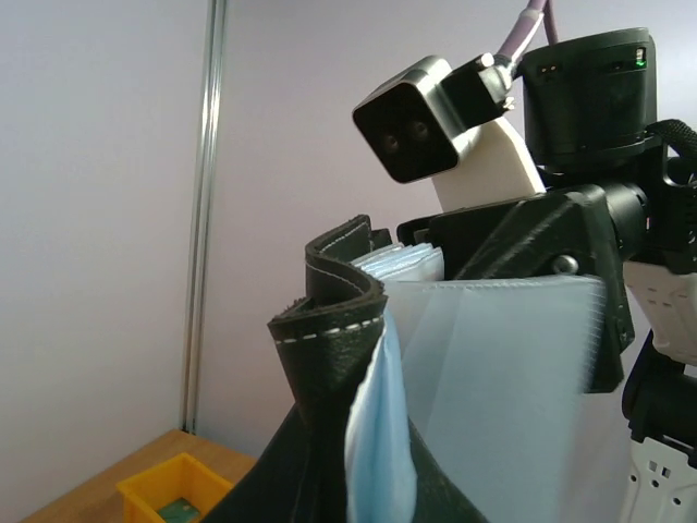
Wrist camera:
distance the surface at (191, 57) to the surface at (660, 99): 80.2 cm
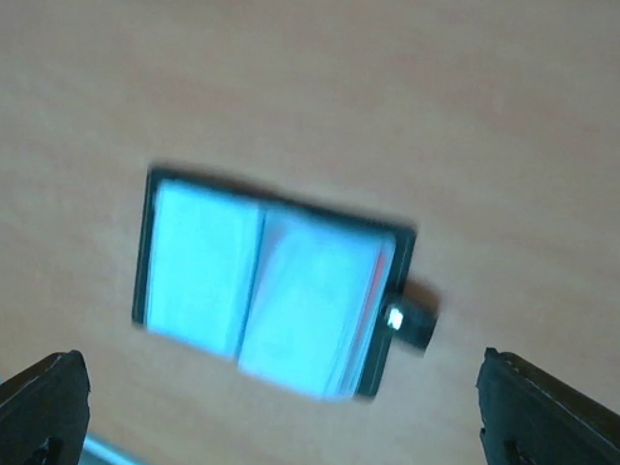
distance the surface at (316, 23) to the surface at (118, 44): 11.6 cm
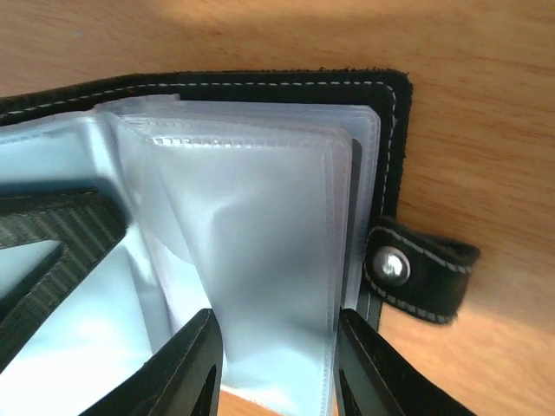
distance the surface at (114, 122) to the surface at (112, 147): 0.7 cm
